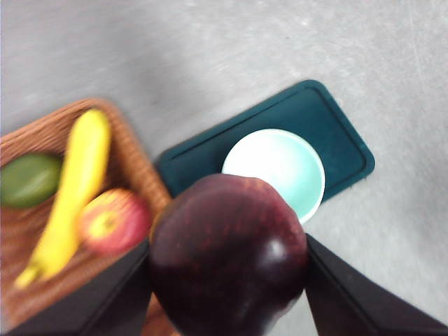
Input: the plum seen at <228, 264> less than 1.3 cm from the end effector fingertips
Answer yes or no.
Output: no
